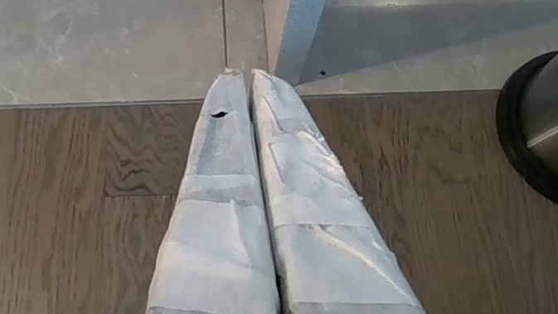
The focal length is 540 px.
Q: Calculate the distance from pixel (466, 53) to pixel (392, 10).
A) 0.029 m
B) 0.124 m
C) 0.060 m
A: B)
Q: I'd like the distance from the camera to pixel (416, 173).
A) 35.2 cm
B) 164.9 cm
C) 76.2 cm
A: C)
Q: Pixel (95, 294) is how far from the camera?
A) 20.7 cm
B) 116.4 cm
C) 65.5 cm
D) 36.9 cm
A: C)
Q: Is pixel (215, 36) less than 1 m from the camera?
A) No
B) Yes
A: B)
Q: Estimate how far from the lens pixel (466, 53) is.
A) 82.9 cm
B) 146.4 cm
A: A)
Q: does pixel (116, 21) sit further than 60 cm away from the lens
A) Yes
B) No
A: A)
